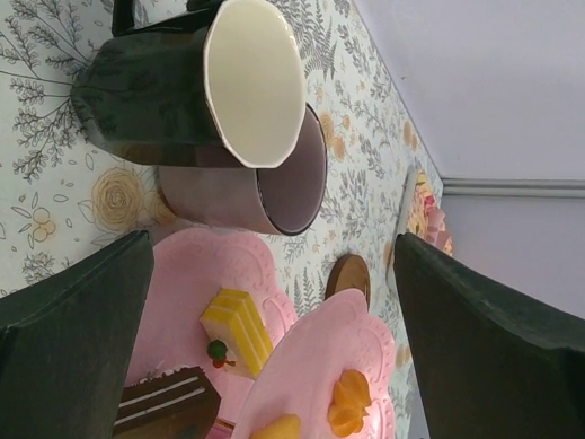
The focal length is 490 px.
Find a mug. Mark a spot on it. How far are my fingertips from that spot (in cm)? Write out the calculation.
Where the fingertips would meet: pixel (273, 238), depth ≈ 14.9 cm
Mug: pixel (187, 95), depth ≈ 20.7 cm
Ahead = object depth - fingertip depth = 20.7 - 14.9 = 5.8 cm
Right of the fingertips ≈ -3.8 cm
Down from the fingertips ≈ -5.3 cm
Distance = √(ahead² + right² + down²) = √(5.8² + (-3.8)² + (-5.3)²) = 8.7 cm
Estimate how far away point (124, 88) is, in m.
0.228
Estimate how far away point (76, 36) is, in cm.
27.4
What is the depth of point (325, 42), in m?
0.536
